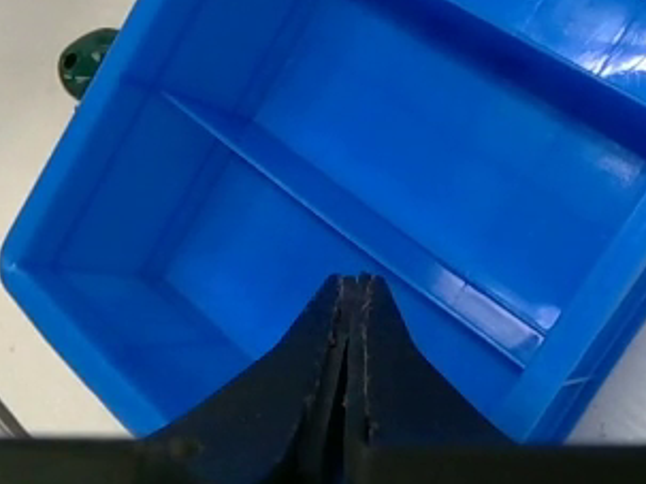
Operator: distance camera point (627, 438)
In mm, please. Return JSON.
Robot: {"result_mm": 276}
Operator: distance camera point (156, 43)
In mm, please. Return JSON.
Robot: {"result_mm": 305}
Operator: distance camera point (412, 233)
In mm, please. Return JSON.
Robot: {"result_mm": 325}
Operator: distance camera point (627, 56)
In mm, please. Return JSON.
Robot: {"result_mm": 287}
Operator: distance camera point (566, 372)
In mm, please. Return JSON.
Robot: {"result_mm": 212}
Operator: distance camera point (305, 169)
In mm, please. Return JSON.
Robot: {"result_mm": 335}
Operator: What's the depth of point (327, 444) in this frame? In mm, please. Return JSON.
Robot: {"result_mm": 83}
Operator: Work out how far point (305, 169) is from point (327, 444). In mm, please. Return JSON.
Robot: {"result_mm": 257}
